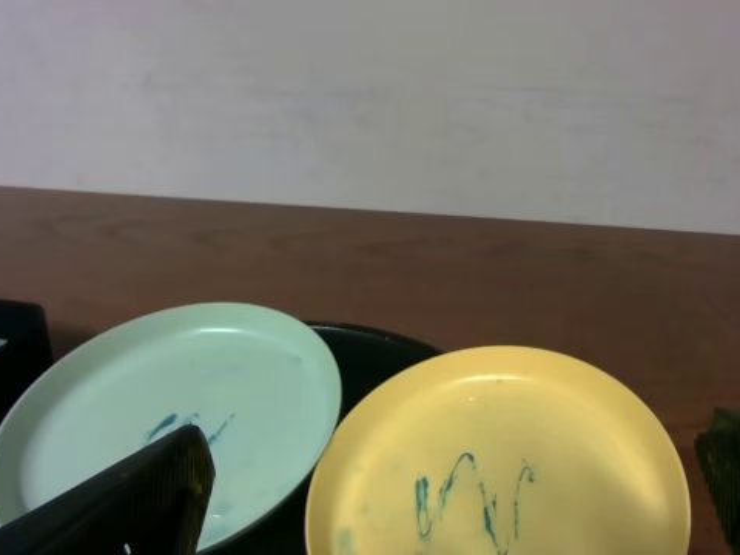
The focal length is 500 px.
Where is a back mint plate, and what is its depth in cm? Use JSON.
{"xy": [170, 403], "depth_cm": 31.4}
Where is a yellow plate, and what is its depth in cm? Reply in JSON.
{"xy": [492, 447], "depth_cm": 29.1}
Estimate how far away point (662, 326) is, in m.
0.421
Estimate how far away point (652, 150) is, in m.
0.557
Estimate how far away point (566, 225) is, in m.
0.590
